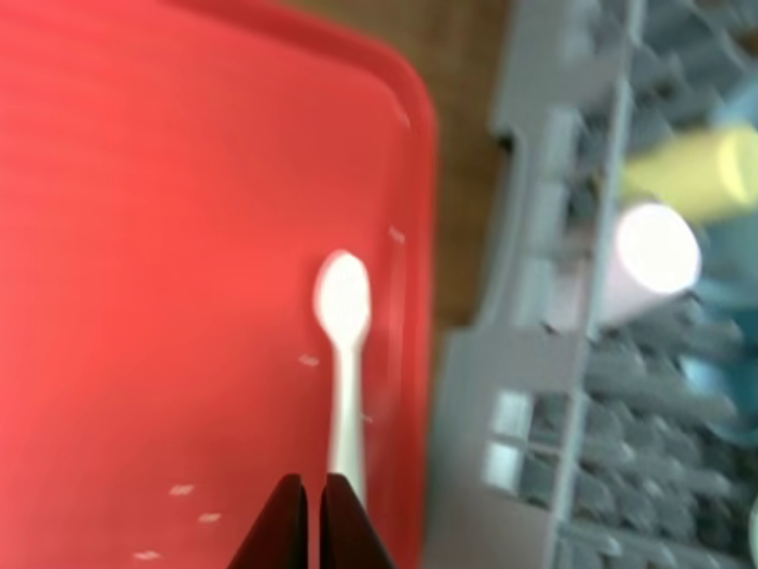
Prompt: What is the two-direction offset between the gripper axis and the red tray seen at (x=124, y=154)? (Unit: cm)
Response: Jog 10 cm left and 2 cm up.

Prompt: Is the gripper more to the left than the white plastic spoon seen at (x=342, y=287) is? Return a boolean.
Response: true

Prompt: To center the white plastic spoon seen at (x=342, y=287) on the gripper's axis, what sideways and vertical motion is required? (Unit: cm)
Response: Move 1 cm right and 6 cm down.

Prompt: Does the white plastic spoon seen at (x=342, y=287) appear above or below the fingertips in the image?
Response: The white plastic spoon seen at (x=342, y=287) appears above the fingertips in the image.

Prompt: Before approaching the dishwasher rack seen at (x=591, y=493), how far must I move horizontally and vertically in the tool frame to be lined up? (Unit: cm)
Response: Go 20 cm right and 23 cm down.

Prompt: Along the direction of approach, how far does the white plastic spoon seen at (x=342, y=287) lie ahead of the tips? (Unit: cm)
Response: 23 cm in the pointing direction.

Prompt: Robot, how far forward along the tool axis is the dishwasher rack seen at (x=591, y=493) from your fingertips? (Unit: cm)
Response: Roughly 23 cm ahead of the tips.

